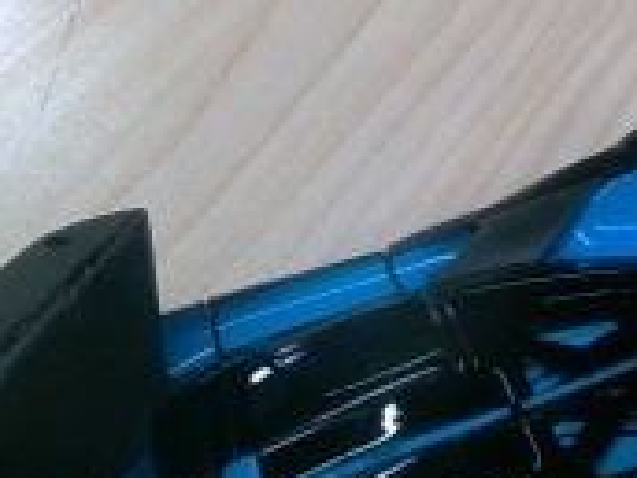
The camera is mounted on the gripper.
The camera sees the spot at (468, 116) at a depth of 15.0 centimeters.
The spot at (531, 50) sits 15.8 centimeters from the camera.
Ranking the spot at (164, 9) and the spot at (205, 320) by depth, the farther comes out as the spot at (164, 9).
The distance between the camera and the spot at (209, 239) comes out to 14.1 centimeters.
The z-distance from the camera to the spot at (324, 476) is 8.3 centimeters.
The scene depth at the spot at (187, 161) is 15.1 centimeters.
